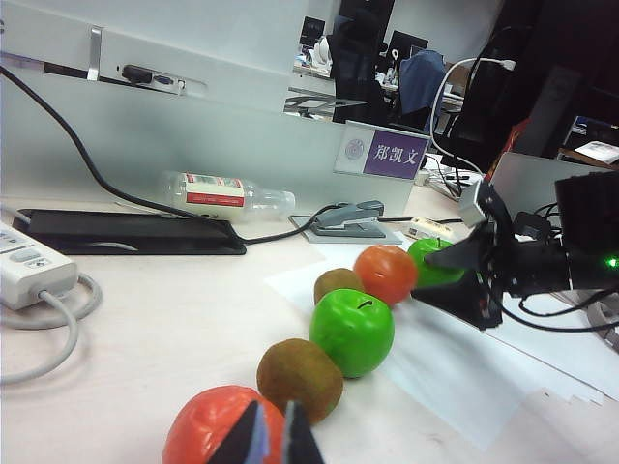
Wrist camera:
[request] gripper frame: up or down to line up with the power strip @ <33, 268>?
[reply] down
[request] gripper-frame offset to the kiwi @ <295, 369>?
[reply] 1.0 centimetres to the left; 17.9 centimetres down; 18.3 centimetres forward
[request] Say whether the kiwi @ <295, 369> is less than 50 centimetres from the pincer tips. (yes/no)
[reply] yes
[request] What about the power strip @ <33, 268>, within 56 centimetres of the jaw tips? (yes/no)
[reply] yes
